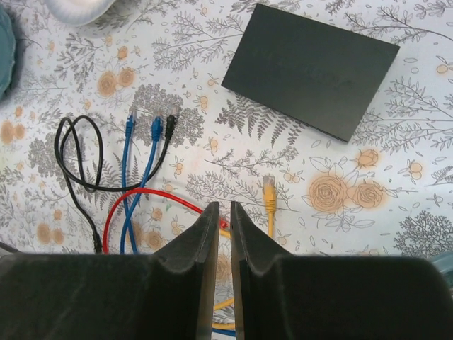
| forward gap from the jaw tips along the gripper's pointing direction to the yellow plug (mm) | 110 |
| forward gap from the jaw tips along the gripper's pointing direction to the fern-print cloth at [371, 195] (mm) | 90 |
| the yellow plug left/right of gripper | right |
| lateral correction for the fern-print cloth | right |
